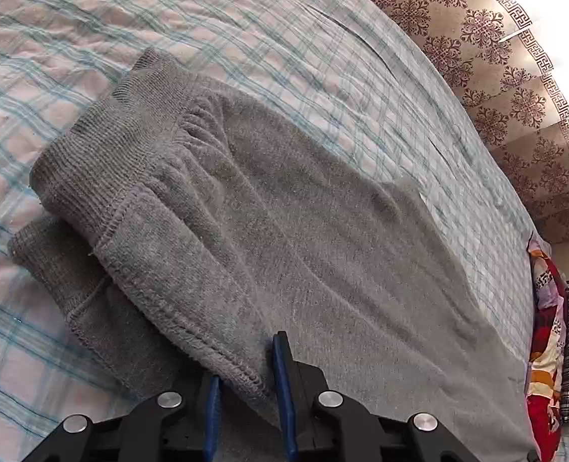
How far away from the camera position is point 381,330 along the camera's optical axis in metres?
0.243

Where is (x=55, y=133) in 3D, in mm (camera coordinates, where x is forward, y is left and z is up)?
(137, 128, 61)

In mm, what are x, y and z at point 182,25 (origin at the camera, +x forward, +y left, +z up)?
(212, 79, 179)

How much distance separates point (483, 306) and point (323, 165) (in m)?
0.376

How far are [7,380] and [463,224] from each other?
21.24 inches

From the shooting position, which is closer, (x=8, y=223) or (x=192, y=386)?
(x=192, y=386)

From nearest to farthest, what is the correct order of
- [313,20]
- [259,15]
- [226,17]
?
1. [226,17]
2. [259,15]
3. [313,20]

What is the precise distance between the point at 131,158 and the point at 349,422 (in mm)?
113

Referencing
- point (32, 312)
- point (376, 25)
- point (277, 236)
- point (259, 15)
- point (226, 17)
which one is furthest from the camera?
point (376, 25)

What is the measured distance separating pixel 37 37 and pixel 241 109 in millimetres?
171

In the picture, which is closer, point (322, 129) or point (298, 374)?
point (298, 374)

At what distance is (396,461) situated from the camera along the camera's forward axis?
2.36 inches

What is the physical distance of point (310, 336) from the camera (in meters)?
0.198

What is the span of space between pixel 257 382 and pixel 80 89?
0.654 ft

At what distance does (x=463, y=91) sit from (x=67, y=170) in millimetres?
973

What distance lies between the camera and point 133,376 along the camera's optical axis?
10.5 centimetres

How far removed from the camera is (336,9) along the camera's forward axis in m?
0.387

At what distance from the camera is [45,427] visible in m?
0.084

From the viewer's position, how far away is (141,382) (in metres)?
0.106

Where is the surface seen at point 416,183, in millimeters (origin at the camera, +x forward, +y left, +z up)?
(350, -160, 61)

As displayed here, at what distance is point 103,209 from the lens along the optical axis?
90 millimetres

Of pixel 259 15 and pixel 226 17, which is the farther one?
pixel 259 15

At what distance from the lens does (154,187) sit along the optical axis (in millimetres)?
106
